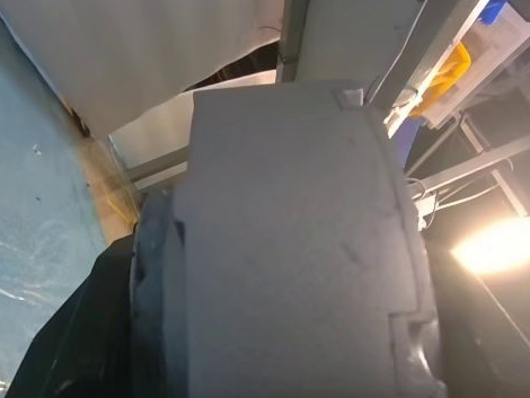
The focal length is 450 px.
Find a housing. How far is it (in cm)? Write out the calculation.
Position in the image: (303, 288)
Opposite edges: (129, 284), (429, 272)
Apparent size = sqrt((429 - 129)^2 + (284 - 272)^2) = 300 px
Physical size: about 4.5 cm
Distance from the camera = focal length * physical size / apparent size = 450 * 4.5 / 300 = 6.8 cm
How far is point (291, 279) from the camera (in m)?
0.062
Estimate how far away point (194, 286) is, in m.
0.061
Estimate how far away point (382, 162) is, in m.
0.070
